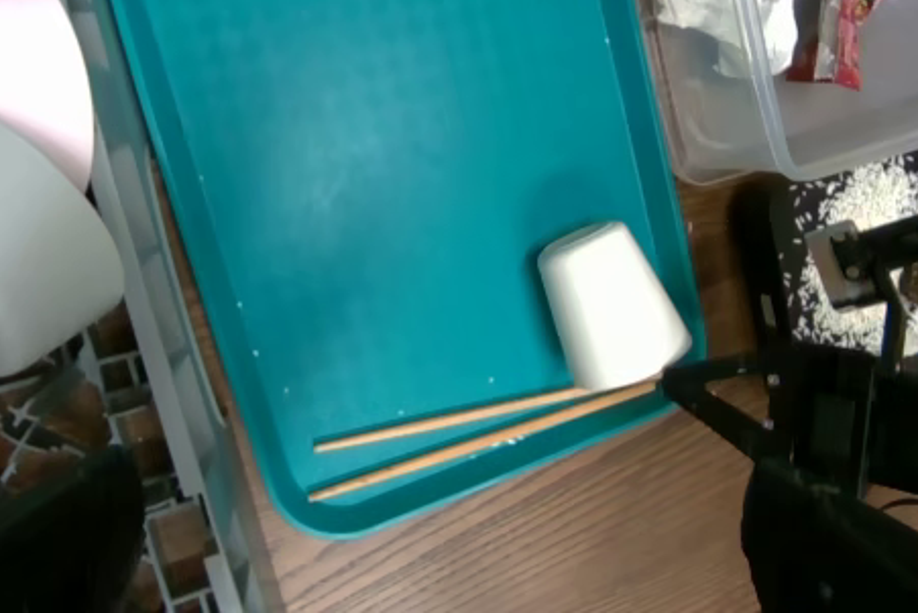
Would the white cup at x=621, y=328 survive a crop that discards everything to the right of the gripper? no
Suppose a robot drags the white cup a little to the right. Relative to the image, is that toward the centre or away from the centre? away from the centre
